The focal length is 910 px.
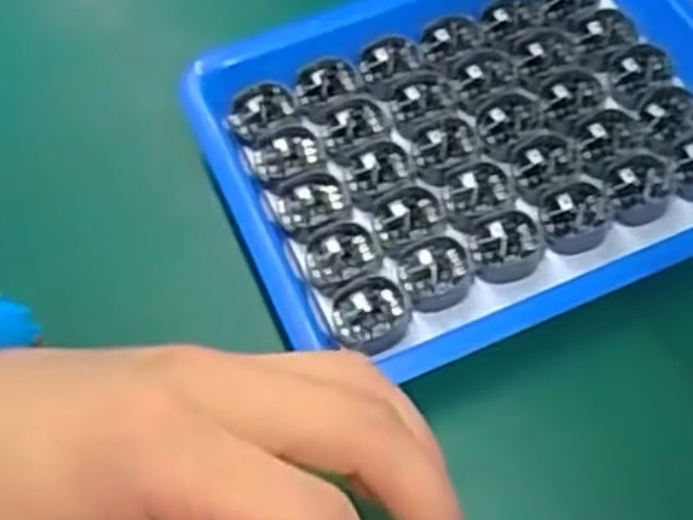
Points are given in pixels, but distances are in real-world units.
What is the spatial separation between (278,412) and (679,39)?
0.254 metres

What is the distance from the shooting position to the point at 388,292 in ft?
1.082

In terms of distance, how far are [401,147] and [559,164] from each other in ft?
0.210

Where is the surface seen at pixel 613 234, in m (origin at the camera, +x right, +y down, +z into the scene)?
(0.104, -0.010, 0.346)

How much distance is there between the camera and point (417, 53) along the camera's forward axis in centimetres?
39.5

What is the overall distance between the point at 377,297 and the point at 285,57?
0.399 ft

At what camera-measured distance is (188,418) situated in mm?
218

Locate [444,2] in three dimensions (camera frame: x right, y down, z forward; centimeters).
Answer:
(4.3, -11.3, 40.1)

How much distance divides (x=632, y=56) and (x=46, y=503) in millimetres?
295

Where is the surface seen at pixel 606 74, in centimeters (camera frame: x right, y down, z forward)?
(11.2, -8.0, 38.7)

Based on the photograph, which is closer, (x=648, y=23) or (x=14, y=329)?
(x=14, y=329)

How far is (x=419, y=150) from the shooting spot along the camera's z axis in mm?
368

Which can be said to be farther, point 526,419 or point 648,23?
point 648,23

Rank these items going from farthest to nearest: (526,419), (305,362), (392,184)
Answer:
(392,184) → (526,419) → (305,362)

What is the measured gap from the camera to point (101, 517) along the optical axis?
0.212m

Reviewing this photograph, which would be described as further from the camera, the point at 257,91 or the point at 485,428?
the point at 257,91

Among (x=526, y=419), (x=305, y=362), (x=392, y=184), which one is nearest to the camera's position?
(x=305, y=362)

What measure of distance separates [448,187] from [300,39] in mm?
94

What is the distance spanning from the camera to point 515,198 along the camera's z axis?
351 millimetres

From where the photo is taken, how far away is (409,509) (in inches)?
9.05

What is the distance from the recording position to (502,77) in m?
0.386

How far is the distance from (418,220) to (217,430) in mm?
155

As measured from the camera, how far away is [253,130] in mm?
382
